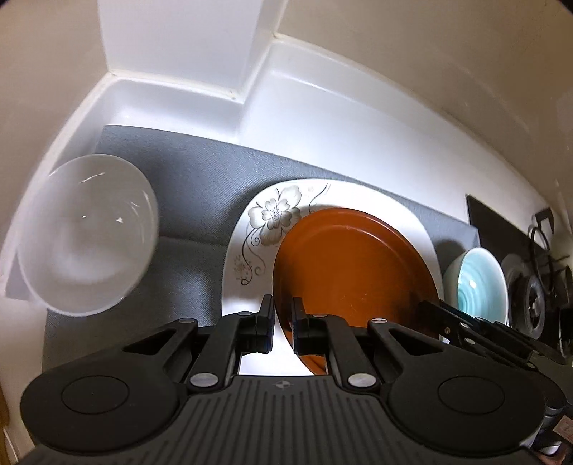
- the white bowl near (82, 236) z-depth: 7 in
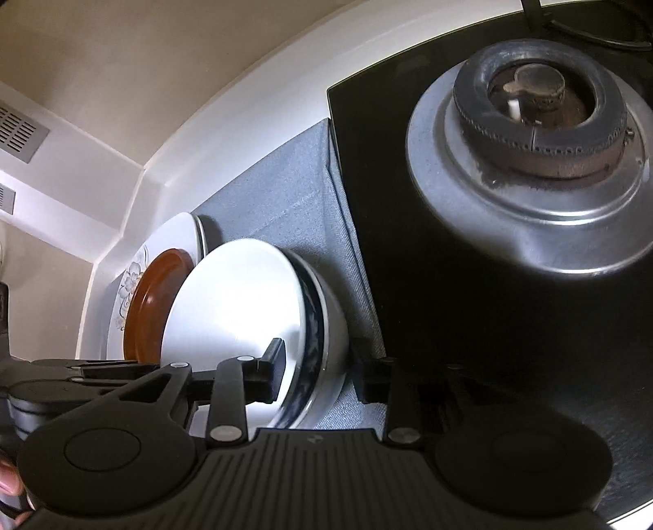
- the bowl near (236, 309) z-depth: 7 in
